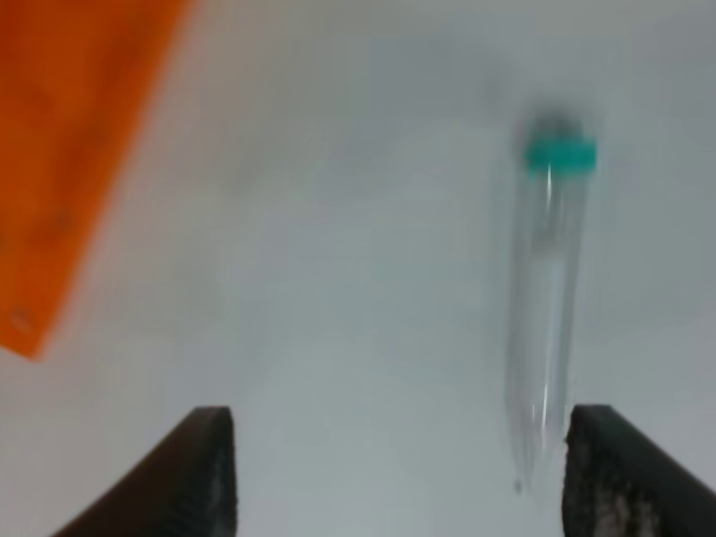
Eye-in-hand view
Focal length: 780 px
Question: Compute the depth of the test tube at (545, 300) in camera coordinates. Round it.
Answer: Estimated at 25 cm.

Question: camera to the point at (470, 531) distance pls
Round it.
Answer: Depth: 26 cm.

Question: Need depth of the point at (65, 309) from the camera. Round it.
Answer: 26 cm.

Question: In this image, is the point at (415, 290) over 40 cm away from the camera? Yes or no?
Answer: no

